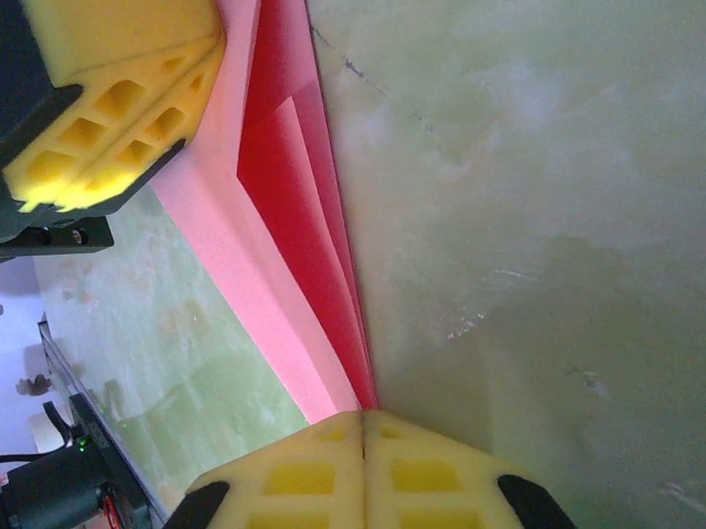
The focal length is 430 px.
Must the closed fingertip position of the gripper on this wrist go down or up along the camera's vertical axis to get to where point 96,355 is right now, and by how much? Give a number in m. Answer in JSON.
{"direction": "down", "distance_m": 0.032}

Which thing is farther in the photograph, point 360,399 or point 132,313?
point 132,313

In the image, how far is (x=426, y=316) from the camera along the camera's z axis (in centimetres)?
7.8

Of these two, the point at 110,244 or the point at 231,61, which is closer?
the point at 231,61

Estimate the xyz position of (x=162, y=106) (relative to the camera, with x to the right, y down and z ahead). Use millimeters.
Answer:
(-47, -39, 104)

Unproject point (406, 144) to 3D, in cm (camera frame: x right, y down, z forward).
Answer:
(0.9, -2.1, 7.3)

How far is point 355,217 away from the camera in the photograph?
0.282 feet

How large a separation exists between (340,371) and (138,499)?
0.287m

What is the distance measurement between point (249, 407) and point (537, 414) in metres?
0.100

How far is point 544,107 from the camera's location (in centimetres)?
5.6

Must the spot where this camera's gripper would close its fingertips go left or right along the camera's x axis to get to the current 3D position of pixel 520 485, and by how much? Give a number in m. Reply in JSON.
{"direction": "right", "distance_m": 0.022}

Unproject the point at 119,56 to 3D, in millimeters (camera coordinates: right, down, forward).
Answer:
(-45, -40, 80)

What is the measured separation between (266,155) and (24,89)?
0.150ft

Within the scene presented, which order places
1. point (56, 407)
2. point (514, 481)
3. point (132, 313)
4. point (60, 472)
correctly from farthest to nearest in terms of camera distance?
point (56, 407)
point (60, 472)
point (132, 313)
point (514, 481)

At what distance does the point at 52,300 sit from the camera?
439mm

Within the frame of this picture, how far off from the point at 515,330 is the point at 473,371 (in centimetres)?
1.2

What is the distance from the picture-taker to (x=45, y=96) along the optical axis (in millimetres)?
77

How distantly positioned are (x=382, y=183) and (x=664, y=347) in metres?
0.049

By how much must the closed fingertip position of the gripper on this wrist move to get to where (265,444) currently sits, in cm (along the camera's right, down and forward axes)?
(-3.1, 2.1, 4.5)

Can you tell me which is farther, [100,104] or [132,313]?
[132,313]

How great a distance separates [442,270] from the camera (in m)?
0.073

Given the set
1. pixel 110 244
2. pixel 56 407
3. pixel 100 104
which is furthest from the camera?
pixel 56 407

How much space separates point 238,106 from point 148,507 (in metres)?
0.309

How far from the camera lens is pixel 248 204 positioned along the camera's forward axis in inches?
4.28

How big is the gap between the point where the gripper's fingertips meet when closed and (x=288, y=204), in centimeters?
5.3

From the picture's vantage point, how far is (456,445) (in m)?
0.074

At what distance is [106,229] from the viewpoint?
157mm
